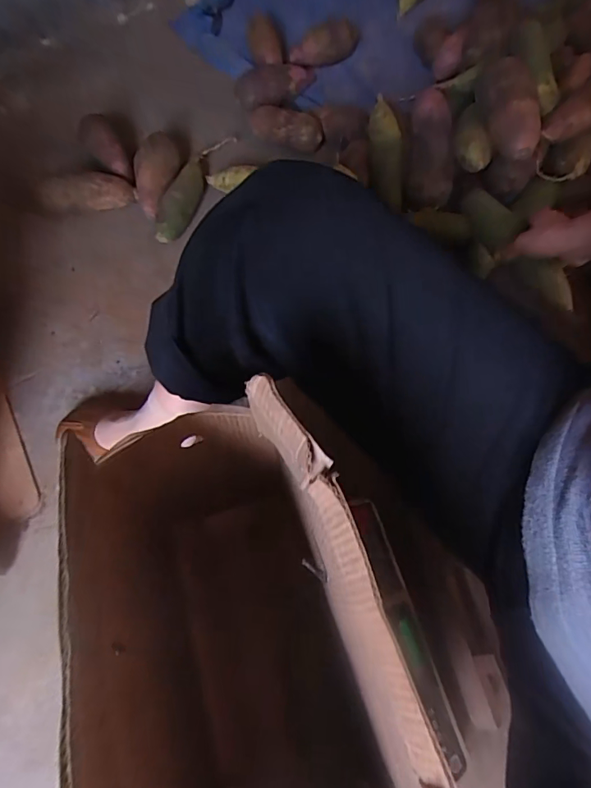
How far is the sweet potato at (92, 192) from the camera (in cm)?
80.4
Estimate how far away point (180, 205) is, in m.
0.787
